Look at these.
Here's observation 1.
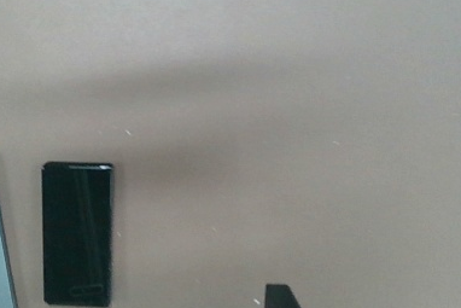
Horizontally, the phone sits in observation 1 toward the left.
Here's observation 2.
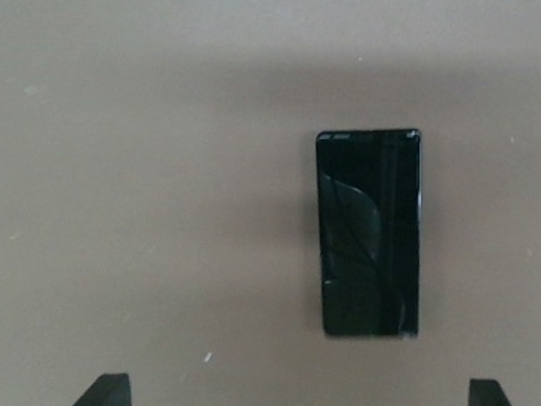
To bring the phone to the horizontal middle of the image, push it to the left.
